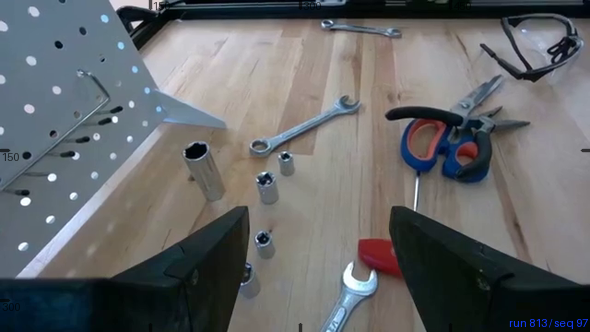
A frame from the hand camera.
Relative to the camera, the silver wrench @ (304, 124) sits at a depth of 0.326 m.
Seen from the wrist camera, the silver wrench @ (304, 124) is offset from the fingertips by 0.003 m to the left.
